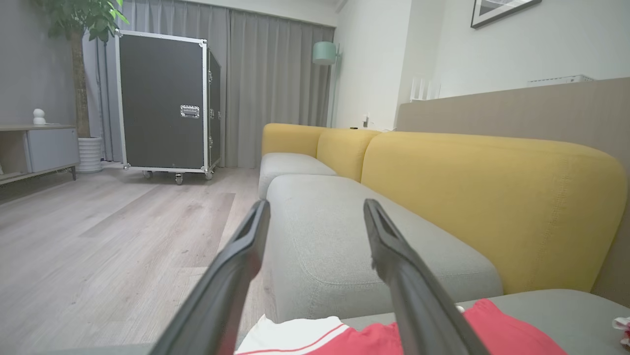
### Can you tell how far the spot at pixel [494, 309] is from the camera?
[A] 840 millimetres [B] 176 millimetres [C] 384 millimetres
[C]

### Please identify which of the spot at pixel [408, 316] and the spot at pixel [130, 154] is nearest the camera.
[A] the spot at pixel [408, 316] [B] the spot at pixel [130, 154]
[A]

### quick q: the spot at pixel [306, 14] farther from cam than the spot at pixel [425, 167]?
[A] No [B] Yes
[B]

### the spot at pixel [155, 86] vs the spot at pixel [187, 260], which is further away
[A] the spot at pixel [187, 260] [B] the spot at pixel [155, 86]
[B]

